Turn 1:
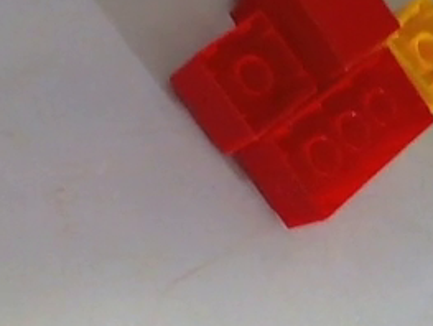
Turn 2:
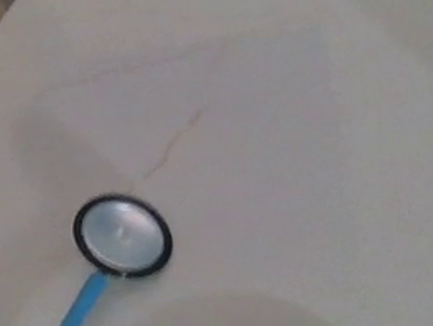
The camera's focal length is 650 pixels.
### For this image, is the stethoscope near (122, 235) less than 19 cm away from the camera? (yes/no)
No.

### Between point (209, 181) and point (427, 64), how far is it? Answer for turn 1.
It comes to 9.2 cm.

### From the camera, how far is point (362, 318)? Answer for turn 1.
23.0 cm or so.

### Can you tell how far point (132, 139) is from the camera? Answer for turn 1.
It's about 20.4 cm away.

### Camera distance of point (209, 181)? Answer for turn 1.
It's 21.4 cm away.

